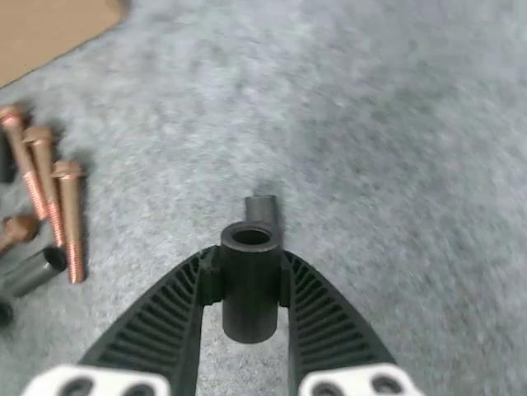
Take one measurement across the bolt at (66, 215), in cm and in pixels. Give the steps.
True size ≈ 6.9 cm
Edges: (66, 161), (68, 276)
Apparent size = √((68 - 66)² + (276 - 161)²) = 115 px
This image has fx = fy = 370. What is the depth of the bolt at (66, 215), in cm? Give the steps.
Distance = focal length × true size / apparent size = 370 × 6.9 / 115 = 22.2 cm
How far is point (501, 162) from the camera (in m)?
0.191
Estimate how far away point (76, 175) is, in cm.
22.1
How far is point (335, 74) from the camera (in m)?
0.207
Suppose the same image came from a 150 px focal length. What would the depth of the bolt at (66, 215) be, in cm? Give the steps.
Distance = focal length × true size / apparent size = 150 × 6.9 / 115 = 9.0 cm
